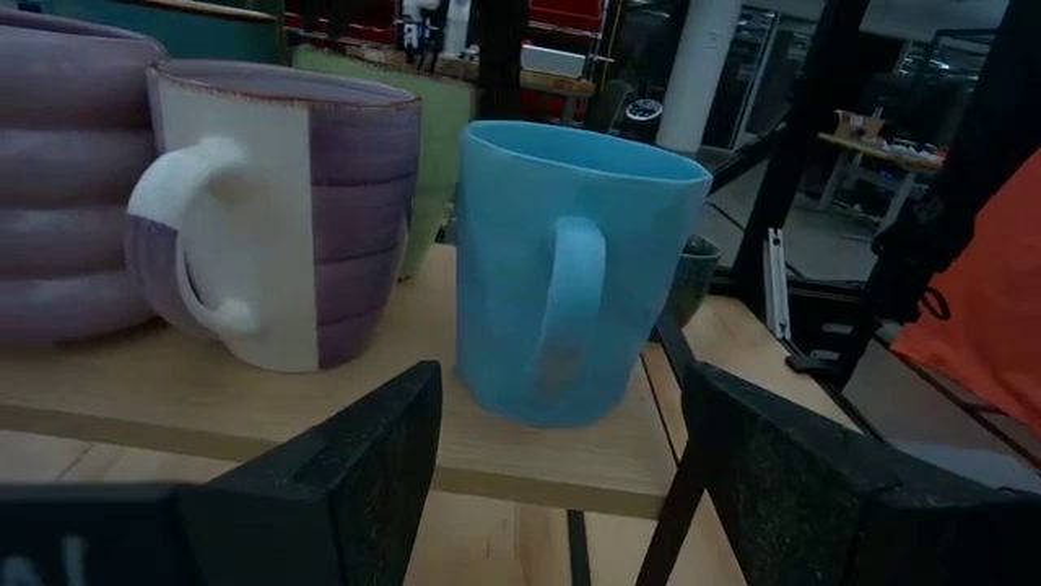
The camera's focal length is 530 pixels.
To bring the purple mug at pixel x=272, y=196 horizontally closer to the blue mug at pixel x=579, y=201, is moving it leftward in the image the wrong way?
yes
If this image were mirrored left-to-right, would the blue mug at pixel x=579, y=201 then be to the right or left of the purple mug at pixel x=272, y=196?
left
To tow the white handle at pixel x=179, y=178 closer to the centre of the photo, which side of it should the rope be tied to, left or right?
right
